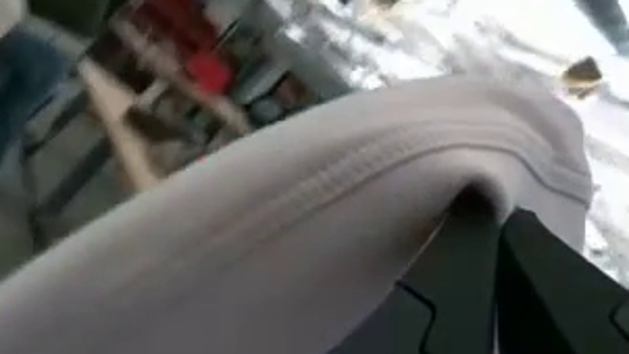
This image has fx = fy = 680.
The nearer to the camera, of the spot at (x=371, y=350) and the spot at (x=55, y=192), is the spot at (x=371, y=350).
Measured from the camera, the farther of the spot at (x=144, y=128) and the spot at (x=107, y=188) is the spot at (x=107, y=188).
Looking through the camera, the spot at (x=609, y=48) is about 10.8 ft away.
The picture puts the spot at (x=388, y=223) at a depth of 0.3 ft.
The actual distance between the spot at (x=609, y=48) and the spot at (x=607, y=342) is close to 11.8 ft.
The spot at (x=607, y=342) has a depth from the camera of 0.2 ft.
